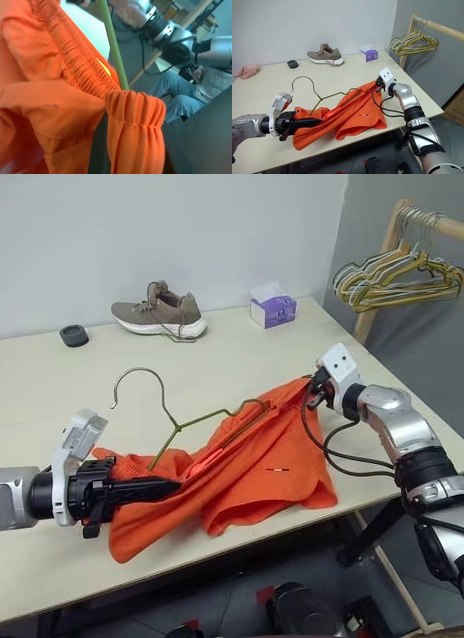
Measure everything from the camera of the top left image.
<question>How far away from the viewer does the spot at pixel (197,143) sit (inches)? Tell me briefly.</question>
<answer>The spot at pixel (197,143) sits 9.3 in from the camera.</answer>
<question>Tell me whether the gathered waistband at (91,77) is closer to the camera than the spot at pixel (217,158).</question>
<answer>Yes.</answer>
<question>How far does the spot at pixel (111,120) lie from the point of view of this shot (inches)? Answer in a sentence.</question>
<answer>From the viewpoint of this photo, the spot at pixel (111,120) is 2.5 in away.</answer>
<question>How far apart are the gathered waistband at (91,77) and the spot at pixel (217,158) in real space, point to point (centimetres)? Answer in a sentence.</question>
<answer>The distance of the gathered waistband at (91,77) from the spot at pixel (217,158) is about 21.9 cm.</answer>
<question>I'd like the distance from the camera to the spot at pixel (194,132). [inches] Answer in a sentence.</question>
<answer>Along the camera's viewing axis, the spot at pixel (194,132) is 9.9 in out.</answer>
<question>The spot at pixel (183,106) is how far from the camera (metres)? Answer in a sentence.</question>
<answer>From the viewpoint of this photo, the spot at pixel (183,106) is 1.171 m away.</answer>
